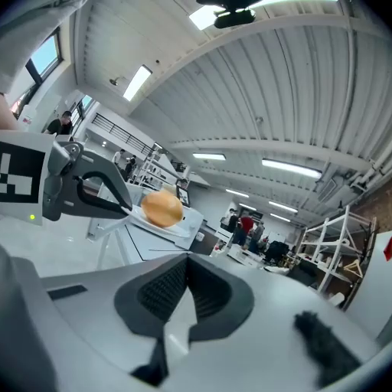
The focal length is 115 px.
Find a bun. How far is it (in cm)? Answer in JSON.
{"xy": [162, 208], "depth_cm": 18.9}
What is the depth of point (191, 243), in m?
0.70
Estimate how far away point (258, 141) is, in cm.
204.8
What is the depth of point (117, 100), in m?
2.38
